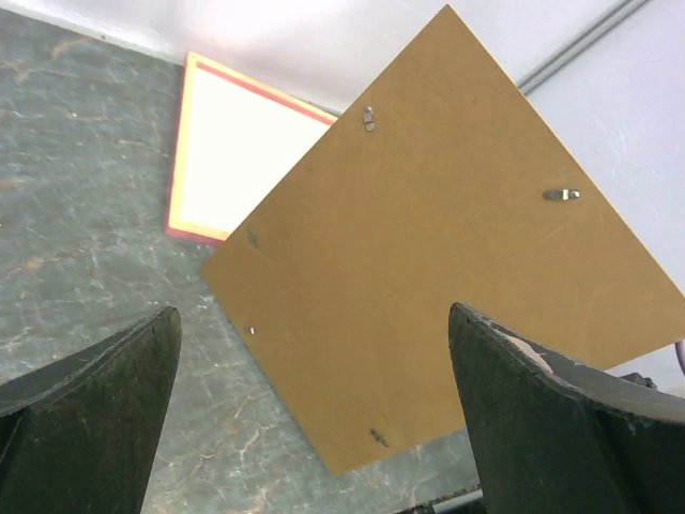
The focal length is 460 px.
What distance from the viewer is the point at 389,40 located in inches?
32.57

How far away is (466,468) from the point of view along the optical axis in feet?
2.368

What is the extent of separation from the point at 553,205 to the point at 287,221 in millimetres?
253

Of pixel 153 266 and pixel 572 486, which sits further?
pixel 153 266

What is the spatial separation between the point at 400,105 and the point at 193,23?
0.485 m

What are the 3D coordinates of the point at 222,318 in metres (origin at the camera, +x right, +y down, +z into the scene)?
(-0.154, 0.078, 0.582)

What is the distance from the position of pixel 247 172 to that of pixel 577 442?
2.222 ft

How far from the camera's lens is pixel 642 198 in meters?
0.823

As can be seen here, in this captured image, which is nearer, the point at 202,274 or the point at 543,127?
the point at 543,127

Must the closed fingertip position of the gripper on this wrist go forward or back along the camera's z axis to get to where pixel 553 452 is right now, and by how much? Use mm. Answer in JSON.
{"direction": "back", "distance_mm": 65}

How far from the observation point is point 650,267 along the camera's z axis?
33.3cm

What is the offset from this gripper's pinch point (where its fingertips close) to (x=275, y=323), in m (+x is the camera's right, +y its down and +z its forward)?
(-0.069, 0.059, 0.389)

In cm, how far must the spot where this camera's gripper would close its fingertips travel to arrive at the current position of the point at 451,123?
27.4

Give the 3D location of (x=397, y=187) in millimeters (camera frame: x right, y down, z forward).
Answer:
(48, -60, 409)

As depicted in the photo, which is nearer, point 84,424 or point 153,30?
point 84,424

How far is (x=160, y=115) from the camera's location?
66.1 cm

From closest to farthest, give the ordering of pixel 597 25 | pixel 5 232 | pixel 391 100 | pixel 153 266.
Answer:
pixel 391 100 < pixel 5 232 < pixel 153 266 < pixel 597 25

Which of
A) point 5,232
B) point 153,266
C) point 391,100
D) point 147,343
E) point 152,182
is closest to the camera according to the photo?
point 147,343

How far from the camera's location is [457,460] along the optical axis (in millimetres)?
719

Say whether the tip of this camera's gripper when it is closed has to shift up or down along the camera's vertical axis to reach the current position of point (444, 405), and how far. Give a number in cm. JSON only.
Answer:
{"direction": "down", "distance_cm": 12.2}

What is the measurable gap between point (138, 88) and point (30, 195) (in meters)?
0.242

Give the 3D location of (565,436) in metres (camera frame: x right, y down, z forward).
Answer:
(0.038, 0.030, 0.080)

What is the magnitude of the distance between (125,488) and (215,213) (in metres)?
0.563

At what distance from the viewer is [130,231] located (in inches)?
21.93

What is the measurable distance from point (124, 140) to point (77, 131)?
58mm

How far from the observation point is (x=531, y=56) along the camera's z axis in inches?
37.26

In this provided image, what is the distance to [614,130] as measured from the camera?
0.867m
